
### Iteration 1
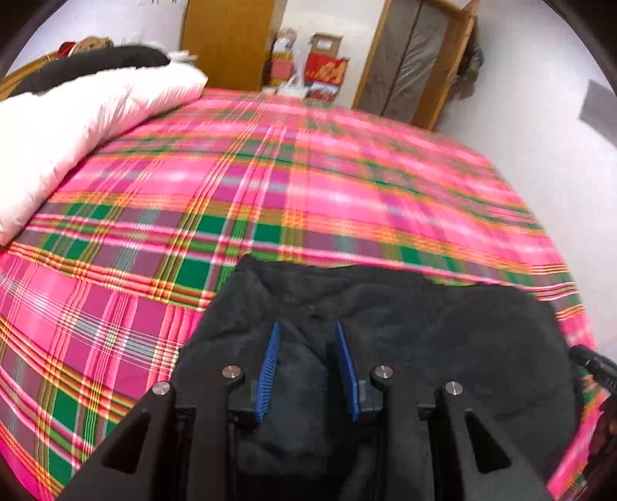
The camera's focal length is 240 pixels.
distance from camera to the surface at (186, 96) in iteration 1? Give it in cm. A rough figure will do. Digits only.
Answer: 60
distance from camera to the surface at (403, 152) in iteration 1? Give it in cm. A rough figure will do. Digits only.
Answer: 62

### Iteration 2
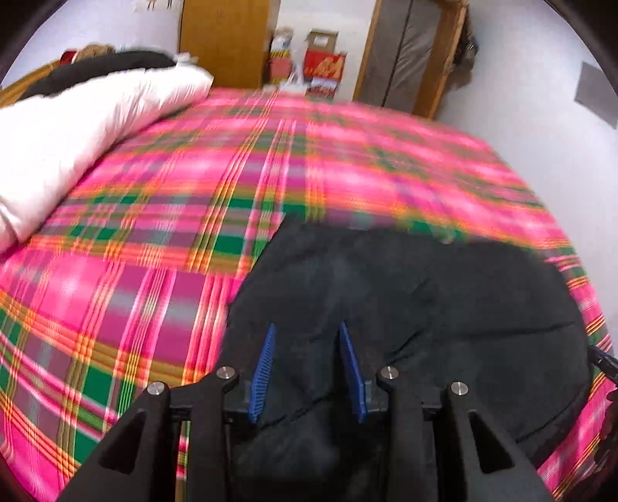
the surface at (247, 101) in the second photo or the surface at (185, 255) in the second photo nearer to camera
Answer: surface at (185, 255) in the second photo
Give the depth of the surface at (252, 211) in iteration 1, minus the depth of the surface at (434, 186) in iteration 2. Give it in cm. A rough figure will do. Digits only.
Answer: -14
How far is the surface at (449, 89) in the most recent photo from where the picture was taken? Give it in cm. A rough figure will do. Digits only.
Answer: 166
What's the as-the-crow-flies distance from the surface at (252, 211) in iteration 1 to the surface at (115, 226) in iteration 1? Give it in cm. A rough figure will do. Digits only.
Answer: 20
